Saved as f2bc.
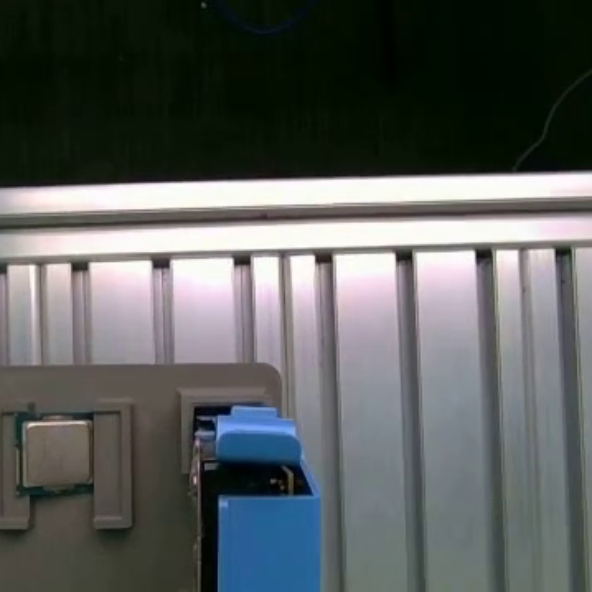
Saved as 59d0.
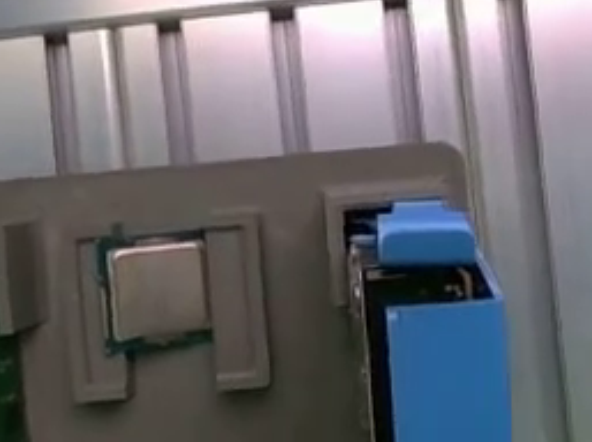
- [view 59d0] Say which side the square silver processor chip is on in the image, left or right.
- Left
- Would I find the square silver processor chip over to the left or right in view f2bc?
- Left
